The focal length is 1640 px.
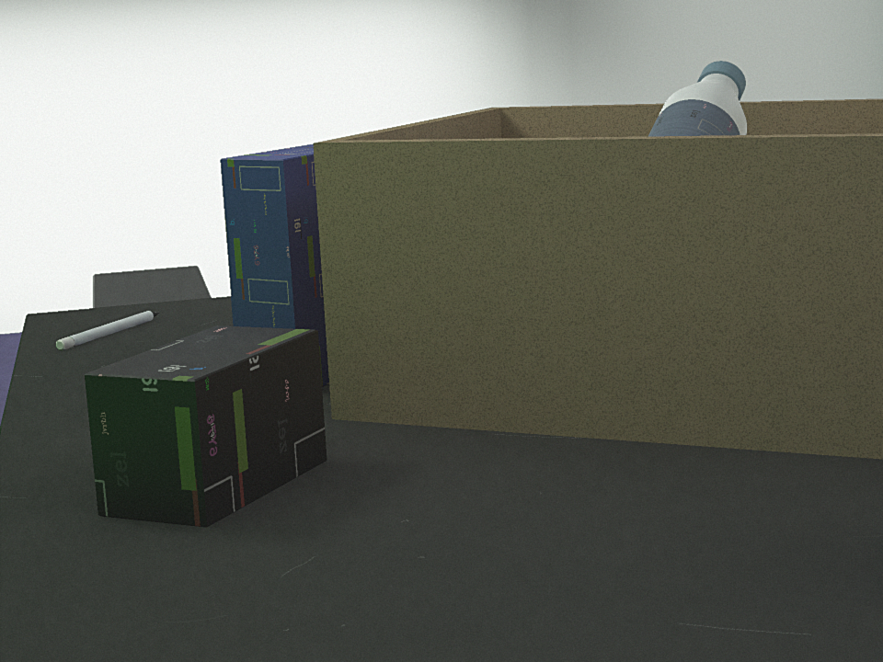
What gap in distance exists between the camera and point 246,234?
3.529ft

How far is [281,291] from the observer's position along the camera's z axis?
1.067 meters

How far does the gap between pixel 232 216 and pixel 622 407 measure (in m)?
0.310

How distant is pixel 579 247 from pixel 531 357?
7.2 centimetres

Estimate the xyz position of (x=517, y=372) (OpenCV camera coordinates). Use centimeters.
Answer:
(4.4, 2.4, 94.7)

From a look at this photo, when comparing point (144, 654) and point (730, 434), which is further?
point (730, 434)

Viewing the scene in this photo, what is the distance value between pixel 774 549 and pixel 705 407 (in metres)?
0.175

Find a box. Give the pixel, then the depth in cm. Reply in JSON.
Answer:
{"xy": [205, 424], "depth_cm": 80.4}

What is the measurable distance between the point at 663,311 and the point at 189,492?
0.278m

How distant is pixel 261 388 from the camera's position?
0.850 m

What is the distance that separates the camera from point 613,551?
744 millimetres

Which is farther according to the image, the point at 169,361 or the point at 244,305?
the point at 244,305

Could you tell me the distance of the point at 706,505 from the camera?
0.803 m

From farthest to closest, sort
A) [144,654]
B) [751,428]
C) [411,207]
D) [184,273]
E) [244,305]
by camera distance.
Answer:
[184,273] → [244,305] → [411,207] → [751,428] → [144,654]

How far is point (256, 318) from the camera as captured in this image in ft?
3.559

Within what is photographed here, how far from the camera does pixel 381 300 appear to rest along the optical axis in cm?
97.6

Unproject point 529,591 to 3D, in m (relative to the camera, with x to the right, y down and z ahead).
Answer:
(0.037, 0.111, 0.699)

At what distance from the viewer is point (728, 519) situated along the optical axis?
77.9 centimetres
